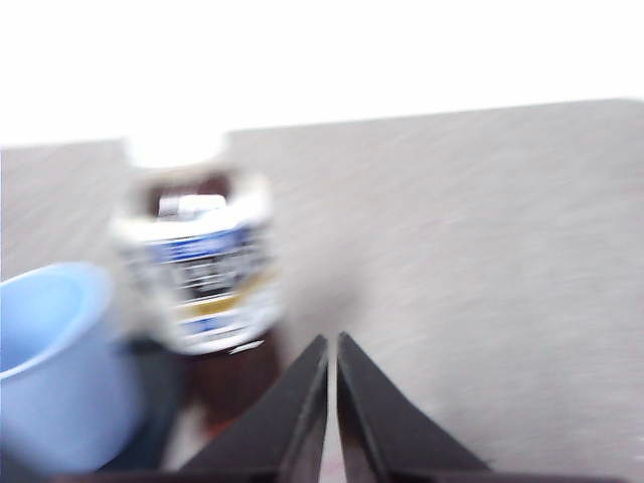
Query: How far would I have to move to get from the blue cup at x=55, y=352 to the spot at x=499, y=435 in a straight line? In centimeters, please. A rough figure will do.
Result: I'd say 26cm.
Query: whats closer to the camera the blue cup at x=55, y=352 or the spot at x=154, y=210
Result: Should be the spot at x=154, y=210.
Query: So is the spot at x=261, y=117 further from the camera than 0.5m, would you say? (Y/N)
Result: Y.
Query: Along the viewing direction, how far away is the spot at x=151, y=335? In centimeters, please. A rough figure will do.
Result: Around 37cm.
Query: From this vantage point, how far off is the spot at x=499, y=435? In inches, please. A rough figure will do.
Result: 11in from the camera.
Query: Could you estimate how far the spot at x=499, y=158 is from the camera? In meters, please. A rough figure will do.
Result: 0.57m or so.
